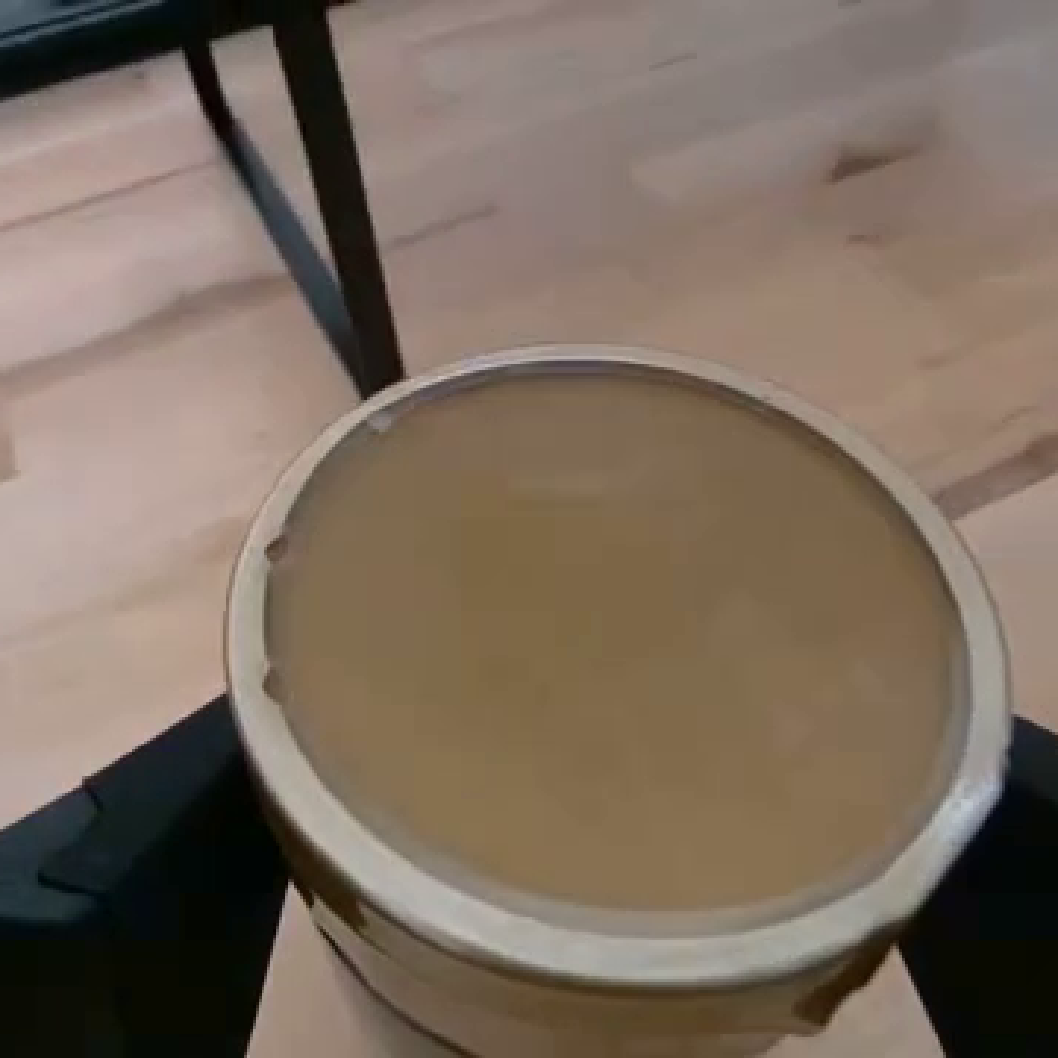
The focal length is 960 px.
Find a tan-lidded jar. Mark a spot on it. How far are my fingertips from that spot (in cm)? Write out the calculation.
Where the fingertips would meet: at (557, 704), depth ≈ 11.0 cm
Tan-lidded jar: at (621, 680), depth ≈ 7.3 cm
Forward = object depth - fingertip depth = 7.3 - 11.0 = -3.7 cm
Right of the fingertips ≈ 0.2 cm
Down from the fingertips ≈ -0.8 cm
Total distance = √(forward² + right² + down²) = √((-3.7)² + 0.2² + (-0.8)²) = 3.8 cm
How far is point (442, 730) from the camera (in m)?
0.067
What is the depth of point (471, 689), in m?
0.070
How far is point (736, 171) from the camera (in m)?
0.330
